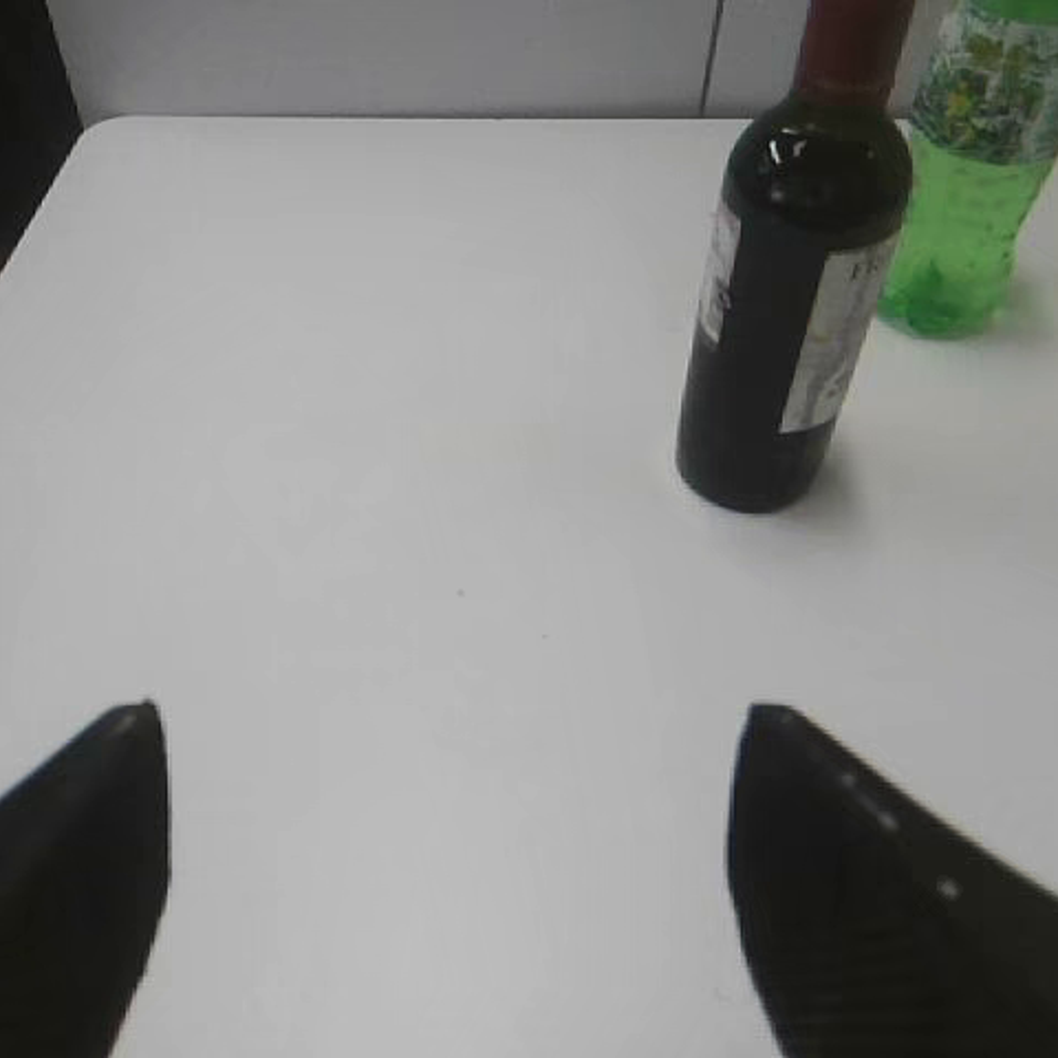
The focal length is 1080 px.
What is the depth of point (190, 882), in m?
0.34
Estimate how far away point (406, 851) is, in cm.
34.2
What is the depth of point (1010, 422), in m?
0.46
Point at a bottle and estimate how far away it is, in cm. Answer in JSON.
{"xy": [818, 177], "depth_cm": 33.1}
